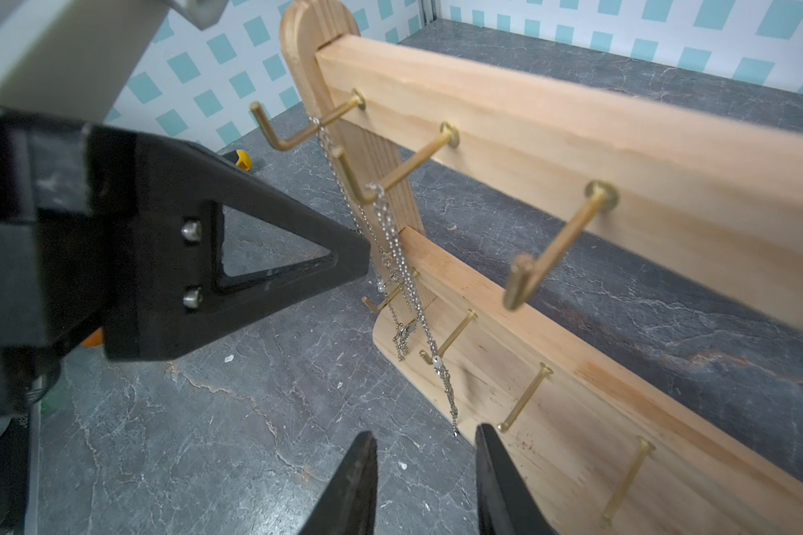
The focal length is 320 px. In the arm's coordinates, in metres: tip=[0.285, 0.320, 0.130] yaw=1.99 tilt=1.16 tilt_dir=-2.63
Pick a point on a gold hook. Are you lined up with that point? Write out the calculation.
Gold hook: pixel (530, 271)
Spot straight below the gripper: (462, 505)
Offset right in the image ≈ 0.029 m
Offset up in the image ≈ 0.016 m
Image right, in the arm's axes = (cos(yaw), sin(yaw)) = (cos(1.99), sin(1.99)) = (-0.407, 0.913)
Image up, in the arm's axes = (-sin(yaw), cos(yaw)) = (-0.913, -0.407)
Move = offset right × image right + offset up × image up = 0.029 × (-0.407, 0.913) + 0.016 × (-0.913, -0.407) = (-0.026, 0.020) m
Target = tip + move = (0.285, 0.320) + (-0.026, 0.020) = (0.259, 0.340) m
Distance to move = √((-0.026)² + 0.020²) = 0.033 m
Lined up (within 0.02 m)? 0.033 ≥ 0.02, so no
